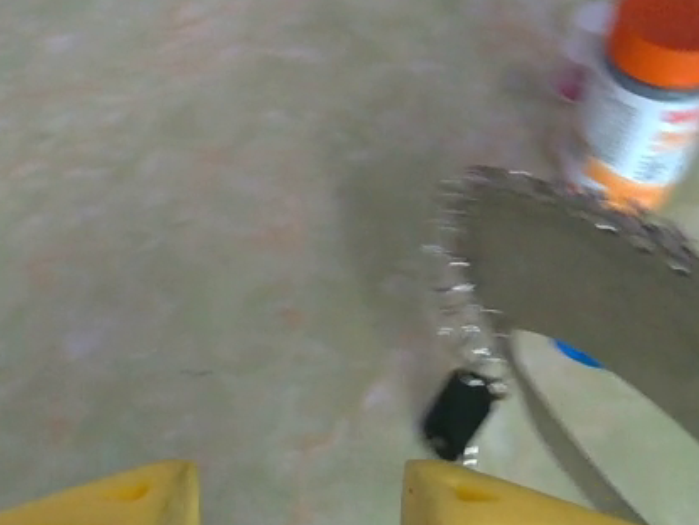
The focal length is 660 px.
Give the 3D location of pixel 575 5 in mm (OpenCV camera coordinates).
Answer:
(146, -167, 437)

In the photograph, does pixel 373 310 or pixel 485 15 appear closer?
pixel 373 310

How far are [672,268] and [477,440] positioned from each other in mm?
179

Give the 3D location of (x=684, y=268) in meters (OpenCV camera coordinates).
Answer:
(0.061, 0.001, 0.125)

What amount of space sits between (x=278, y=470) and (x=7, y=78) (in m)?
0.336

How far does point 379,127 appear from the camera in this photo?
0.390 m

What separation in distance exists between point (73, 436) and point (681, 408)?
0.255m

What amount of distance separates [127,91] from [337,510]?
0.969 ft

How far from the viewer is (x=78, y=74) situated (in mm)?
434

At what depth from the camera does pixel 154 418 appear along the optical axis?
11.88 inches

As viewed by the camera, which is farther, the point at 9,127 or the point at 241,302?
the point at 9,127

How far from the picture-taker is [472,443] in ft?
0.941

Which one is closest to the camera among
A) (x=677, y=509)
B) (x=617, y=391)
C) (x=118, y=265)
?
(x=677, y=509)

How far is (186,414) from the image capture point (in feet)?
0.991

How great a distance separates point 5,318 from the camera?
1.095ft

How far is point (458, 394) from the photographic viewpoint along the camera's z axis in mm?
284

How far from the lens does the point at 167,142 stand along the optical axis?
395mm

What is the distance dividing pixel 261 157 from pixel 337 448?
176mm

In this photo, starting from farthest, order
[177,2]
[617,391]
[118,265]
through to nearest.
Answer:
[177,2]
[118,265]
[617,391]

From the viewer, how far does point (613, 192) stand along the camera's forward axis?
32.9cm

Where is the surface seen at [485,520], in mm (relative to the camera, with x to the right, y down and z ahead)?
(15, 28, 74)

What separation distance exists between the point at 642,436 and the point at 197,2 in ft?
1.289
